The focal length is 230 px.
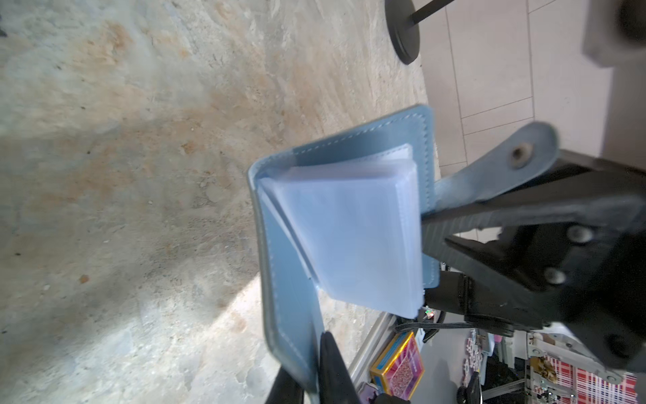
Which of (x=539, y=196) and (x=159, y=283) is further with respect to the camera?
(x=159, y=283)

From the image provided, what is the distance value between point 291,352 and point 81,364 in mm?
121

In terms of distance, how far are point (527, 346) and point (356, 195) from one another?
143.6 centimetres

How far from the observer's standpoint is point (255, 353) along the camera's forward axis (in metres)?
0.179

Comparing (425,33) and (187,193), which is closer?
(187,193)

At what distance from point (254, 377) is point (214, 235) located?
0.361ft

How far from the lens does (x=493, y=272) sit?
0.372ft

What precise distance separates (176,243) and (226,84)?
11.6cm

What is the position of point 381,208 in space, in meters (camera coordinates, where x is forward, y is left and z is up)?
(0.085, -0.027, 0.002)

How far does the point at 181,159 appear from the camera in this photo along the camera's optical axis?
0.148m

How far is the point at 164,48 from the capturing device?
0.144 m

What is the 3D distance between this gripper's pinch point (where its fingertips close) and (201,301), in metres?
0.093

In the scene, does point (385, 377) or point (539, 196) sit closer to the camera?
point (539, 196)

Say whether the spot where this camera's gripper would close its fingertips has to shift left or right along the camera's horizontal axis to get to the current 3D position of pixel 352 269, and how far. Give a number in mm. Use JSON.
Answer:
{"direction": "right", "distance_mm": 21}

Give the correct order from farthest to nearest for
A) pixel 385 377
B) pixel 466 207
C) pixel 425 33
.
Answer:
pixel 425 33 > pixel 385 377 > pixel 466 207

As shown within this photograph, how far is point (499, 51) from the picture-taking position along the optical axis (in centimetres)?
45.8

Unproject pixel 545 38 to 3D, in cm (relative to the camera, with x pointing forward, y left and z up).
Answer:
(41.7, -43.3, 30.5)

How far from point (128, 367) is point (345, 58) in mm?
343

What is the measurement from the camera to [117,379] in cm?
12.0

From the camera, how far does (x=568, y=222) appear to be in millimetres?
99

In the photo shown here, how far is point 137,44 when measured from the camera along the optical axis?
134 millimetres

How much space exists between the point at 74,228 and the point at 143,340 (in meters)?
0.066

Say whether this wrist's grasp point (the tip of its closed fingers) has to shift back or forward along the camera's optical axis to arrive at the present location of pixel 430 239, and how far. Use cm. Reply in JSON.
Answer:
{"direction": "forward", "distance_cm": 2.1}

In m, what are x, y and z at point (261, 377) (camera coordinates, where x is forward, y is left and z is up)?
(0.182, 0.040, -0.122)

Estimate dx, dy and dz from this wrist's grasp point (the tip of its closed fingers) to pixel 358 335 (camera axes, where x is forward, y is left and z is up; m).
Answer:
(0.186, -0.060, -0.089)

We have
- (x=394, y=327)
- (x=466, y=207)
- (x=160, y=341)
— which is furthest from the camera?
(x=394, y=327)

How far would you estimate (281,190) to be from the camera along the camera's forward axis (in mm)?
92
